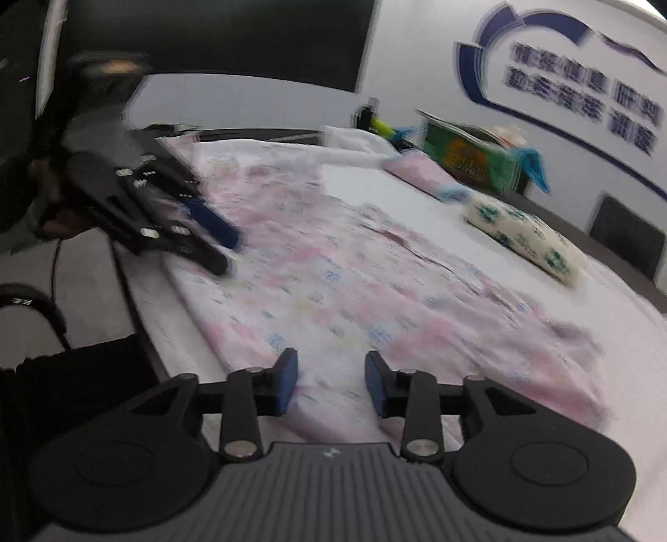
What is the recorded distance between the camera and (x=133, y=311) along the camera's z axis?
7.06 inches

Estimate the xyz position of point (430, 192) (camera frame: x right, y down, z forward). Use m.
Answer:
(0.174, -0.163, 0.523)

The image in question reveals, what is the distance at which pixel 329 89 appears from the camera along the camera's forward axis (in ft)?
7.332

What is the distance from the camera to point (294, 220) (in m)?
0.295

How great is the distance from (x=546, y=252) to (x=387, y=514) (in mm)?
425

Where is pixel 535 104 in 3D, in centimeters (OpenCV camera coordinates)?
(163.5, -145.2, 181.6)

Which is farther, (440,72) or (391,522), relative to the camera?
(440,72)

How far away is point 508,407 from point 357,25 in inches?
114.64

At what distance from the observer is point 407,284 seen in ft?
0.797

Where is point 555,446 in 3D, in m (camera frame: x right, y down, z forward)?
(0.047, 0.034, 0.046)

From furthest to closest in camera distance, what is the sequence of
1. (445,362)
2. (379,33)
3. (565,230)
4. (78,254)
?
(379,33) → (78,254) → (565,230) → (445,362)

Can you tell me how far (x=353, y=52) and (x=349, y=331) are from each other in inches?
109.96

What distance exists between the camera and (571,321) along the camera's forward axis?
27.0 cm

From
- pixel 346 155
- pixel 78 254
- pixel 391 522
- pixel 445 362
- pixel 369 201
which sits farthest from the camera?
pixel 78 254

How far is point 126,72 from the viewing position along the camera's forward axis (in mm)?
147

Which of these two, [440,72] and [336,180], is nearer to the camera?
[336,180]

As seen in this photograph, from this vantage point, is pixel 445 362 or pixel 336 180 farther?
pixel 336 180

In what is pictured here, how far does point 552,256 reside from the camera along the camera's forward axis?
0.343 m

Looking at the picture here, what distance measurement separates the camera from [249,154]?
1.703ft

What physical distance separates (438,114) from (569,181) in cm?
133.5

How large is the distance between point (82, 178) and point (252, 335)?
156 millimetres

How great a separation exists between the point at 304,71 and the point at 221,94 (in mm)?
698

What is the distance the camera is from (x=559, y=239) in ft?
1.180
